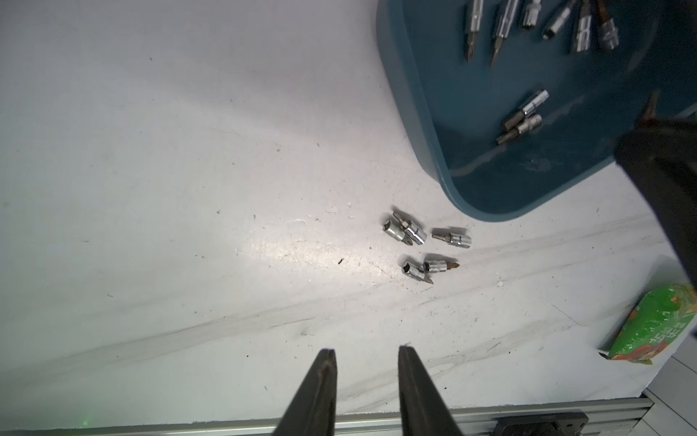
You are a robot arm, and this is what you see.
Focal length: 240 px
> How far does the arm still need to advance before the fingertips are even with the dark teal storage box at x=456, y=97? [cm]
13.9cm.
> Gripper aimed at the dark teal storage box, within 4.5cm?
No.
